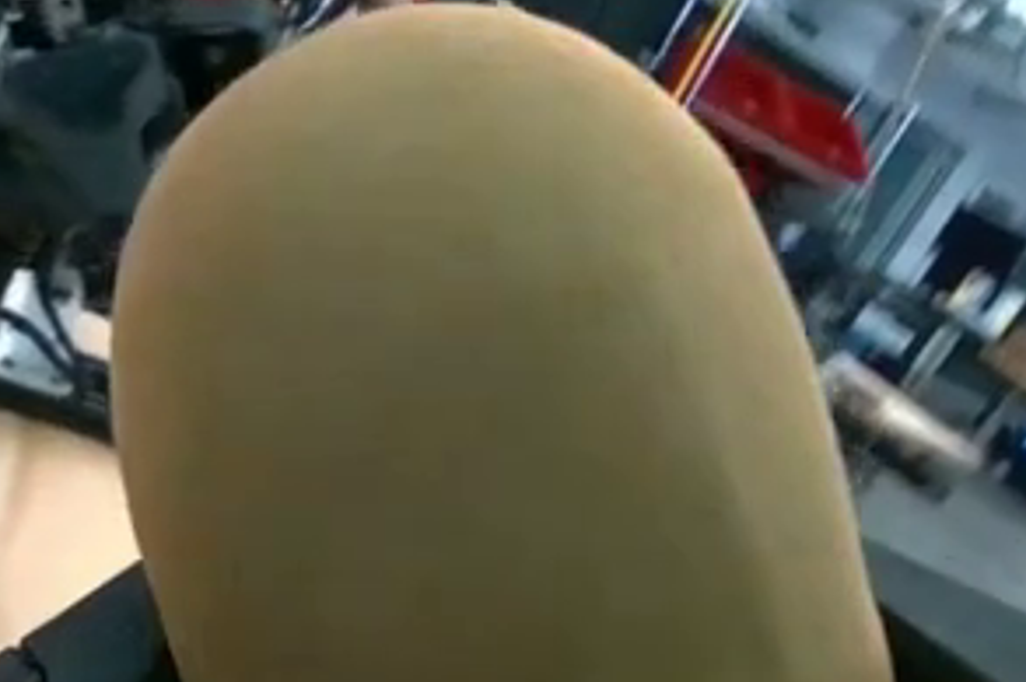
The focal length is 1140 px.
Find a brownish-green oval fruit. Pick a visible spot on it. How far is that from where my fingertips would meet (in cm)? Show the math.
Where the fingertips would meet: at (499, 549), depth: about 10.9 cm
Brownish-green oval fruit: at (491, 459), depth: about 6.5 cm
Ahead = object depth - fingertip depth = 6.5 - 10.9 = -4.4 cm
Right of the fingertips: about -0.5 cm
Down from the fingertips: about -1.3 cm
Total distance = sqrt(ahead^2 + right^2 + down^2) = sqrt((-4.4)^2 + (-0.5)^2 + (-1.3)^2) = 4.6 cm
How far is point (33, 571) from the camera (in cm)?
54.7
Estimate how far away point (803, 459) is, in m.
0.07
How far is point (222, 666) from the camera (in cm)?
7.1
